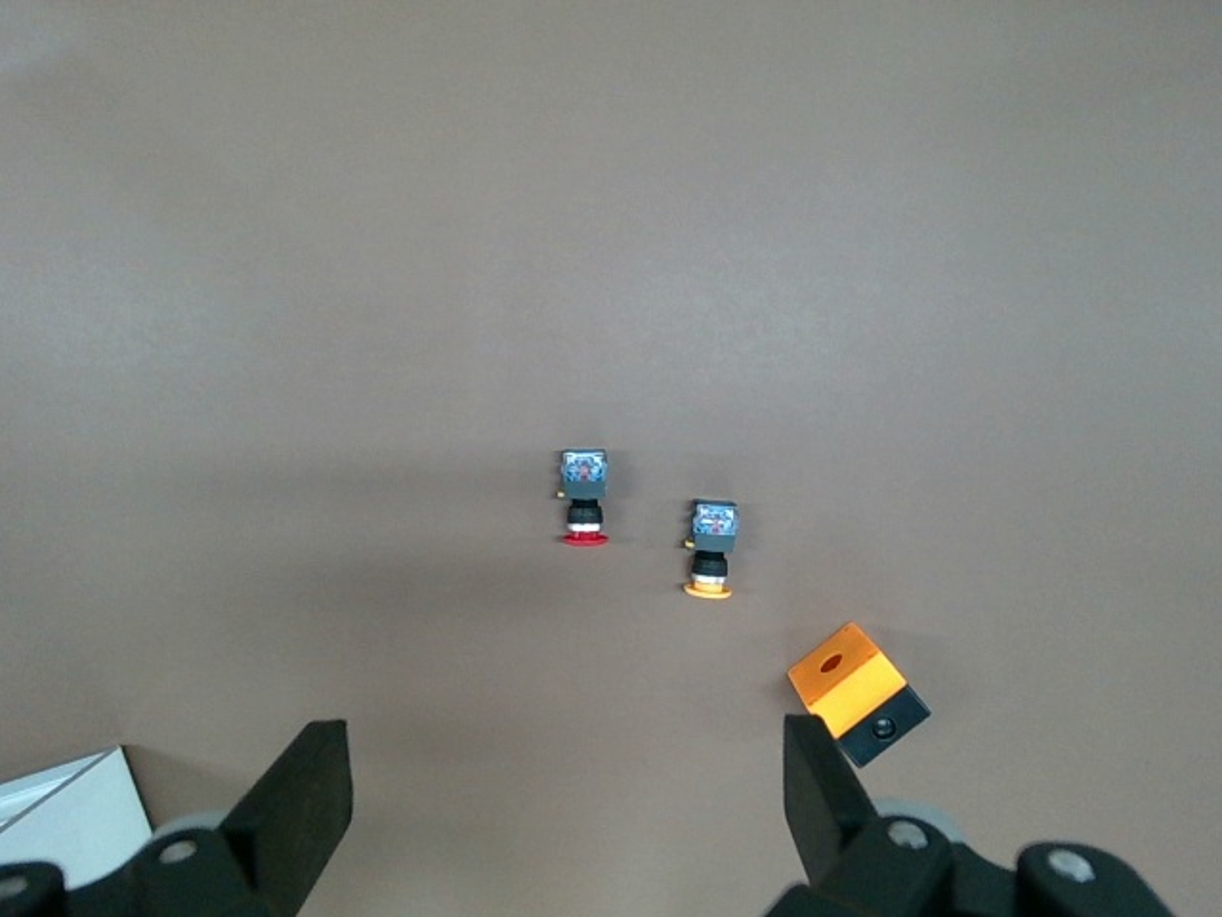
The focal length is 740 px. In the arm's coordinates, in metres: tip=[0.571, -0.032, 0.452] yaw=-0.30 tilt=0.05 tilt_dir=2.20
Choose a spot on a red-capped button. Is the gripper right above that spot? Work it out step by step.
Red-capped button: pixel (585, 501)
Where the gripper would land: (618, 485)
Error right in the image ≈ -0.026 m
Error up in the image ≈ -0.010 m
Image right, in the arm's axes = (cos(yaw), sin(yaw)) = (cos(-0.30), sin(-0.30)) = (0.955, -0.296)
Image up, in the arm's axes = (-sin(yaw), cos(yaw)) = (0.296, 0.955)
Move = error right × image right + error up × image up = -0.026 × (0.955, -0.296) + (-0.010) × (0.296, 0.955) = (-0.028, -0.002) m
Goal = tip + move = (0.571, -0.032) + (-0.028, -0.002) = (0.543, -0.034) m
Distance to move = √((-0.028)² + (-0.002)²) = 0.028 m
Lined up (within 0.02 m)? 0.028 ≥ 0.02, so no
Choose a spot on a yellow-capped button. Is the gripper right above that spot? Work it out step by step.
Yellow-capped button: pixel (713, 551)
Where the gripper would land: (618, 485)
Error right in the image ≈ 0.076 m
Error up in the image ≈ -0.054 m
Image right, in the arm's axes = (cos(yaw), sin(yaw)) = (cos(-0.30), sin(-0.30)) = (0.955, -0.296)
Image up, in the arm's axes = (-sin(yaw), cos(yaw)) = (0.296, 0.955)
Move = error right × image right + error up × image up = 0.076 × (0.955, -0.296) + (-0.054) × (0.296, 0.955) = (0.057, -0.074) m
Goal = tip + move = (0.571, -0.032) + (0.057, -0.074) = (0.628, -0.106) m
Distance to move = √(0.057² + (-0.074)²) = 0.093 m
Lined up (within 0.02 m)? 0.093 ≥ 0.02, so no
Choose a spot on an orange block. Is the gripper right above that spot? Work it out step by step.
Orange block: pixel (854, 686)
Where the gripper would land: (618, 485)
Error right in the image ≈ 0.177 m
Error up in the image ≈ -0.147 m
Image right, in the arm's axes = (cos(yaw), sin(yaw)) = (cos(-0.30), sin(-0.30)) = (0.955, -0.296)
Image up, in the arm's axes = (-sin(yaw), cos(yaw)) = (0.296, 0.955)
Move = error right × image right + error up × image up = 0.177 × (0.955, -0.296) + (-0.147) × (0.296, 0.955) = (0.126, -0.193) m
Goal = tip + move = (0.571, -0.032) + (0.126, -0.193) = (0.697, -0.225) m
Distance to move = √(0.126² + (-0.193)²) = 0.230 m
Lined up (within 0.02 m)? 0.230 ≥ 0.02, so no
